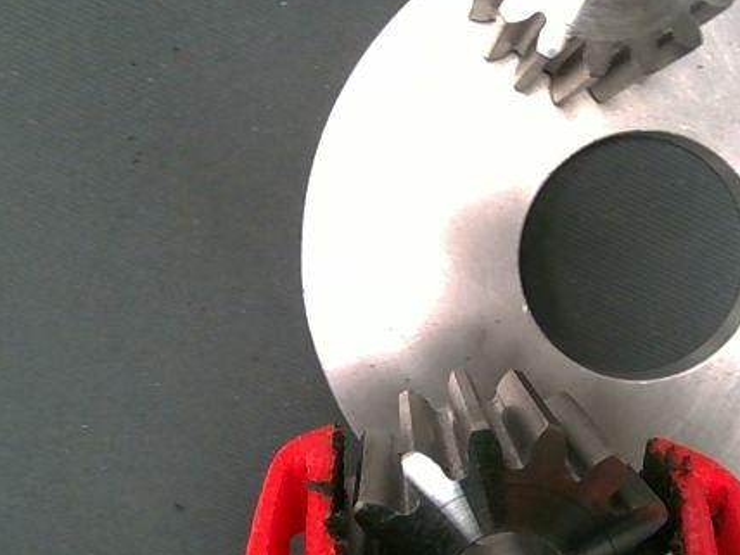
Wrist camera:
Input: At what distance from the camera does the round plate at (429, 268) appear (m)? Roughly is fine. Answer in JSON.
Output: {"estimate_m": 0.14}
Input: depth check: the spot at (676, 30) vs the spot at (739, 401), which is farther
Answer in JSON.
Output: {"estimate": "spot at (739, 401)"}
Input: What distance separates the spot at (61, 102) from the camera (m)? Roughly is fine. Answer in JSON.
Output: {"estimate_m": 0.15}
Input: From the viewpoint of this shot, is the spot at (526, 261) under 0.3 metres away? Answer in JSON.
Output: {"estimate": true}
Input: Give me the range from the camera to the spot at (673, 133). I need it in m. Roughly is fine. Answer in JSON.
Output: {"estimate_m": 0.14}
Input: Between the round plate at (429, 268) and the spot at (555, 201), what's the distance (m)? Roughly is fine. Answer in JSON.
Output: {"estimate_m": 0.03}
Input: Give me the depth of the spot at (555, 201). I need it in m. Roughly is fine. Answer in JSON.
Output: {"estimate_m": 0.14}
Input: camera to the spot at (711, 121) distance pls
I need it in m. Roughly is fine. Answer in JSON.
Output: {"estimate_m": 0.14}
